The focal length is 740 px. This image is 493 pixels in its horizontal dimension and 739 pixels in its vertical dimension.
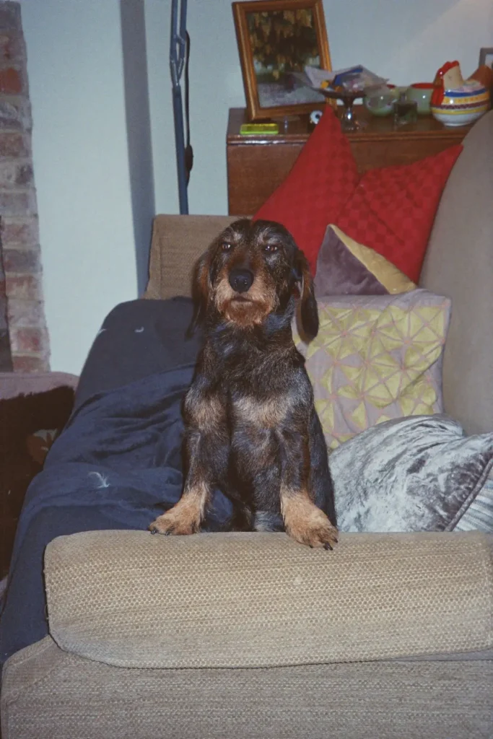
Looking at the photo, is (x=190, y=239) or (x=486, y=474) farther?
(x=190, y=239)

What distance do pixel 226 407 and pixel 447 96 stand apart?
234 centimetres

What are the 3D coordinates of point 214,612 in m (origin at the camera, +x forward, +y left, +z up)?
(1.27, 0.05, -0.42)

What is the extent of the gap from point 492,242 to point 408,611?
104 centimetres

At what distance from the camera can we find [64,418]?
3221mm

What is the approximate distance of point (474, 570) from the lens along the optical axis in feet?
4.17

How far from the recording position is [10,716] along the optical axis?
1412mm

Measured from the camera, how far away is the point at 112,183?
120 inches

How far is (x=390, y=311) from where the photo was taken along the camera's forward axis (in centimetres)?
220

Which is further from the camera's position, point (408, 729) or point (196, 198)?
point (196, 198)

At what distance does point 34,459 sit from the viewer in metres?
2.95

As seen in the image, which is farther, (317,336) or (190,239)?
(190,239)

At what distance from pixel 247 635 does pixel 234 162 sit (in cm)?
260

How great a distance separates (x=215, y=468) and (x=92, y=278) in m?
1.67

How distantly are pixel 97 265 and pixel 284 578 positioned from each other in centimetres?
218

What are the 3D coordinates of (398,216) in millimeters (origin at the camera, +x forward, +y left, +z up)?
(2514, -520, 523)

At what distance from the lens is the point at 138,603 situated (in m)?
1.27

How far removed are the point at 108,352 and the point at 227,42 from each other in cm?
210

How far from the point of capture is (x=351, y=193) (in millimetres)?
2717

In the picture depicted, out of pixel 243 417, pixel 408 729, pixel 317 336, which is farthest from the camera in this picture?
pixel 317 336

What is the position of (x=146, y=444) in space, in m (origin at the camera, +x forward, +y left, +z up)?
(2.20, 0.30, -0.23)

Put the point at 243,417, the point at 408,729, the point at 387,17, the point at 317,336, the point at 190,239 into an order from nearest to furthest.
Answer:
the point at 408,729
the point at 243,417
the point at 317,336
the point at 190,239
the point at 387,17

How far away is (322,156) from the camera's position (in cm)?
277
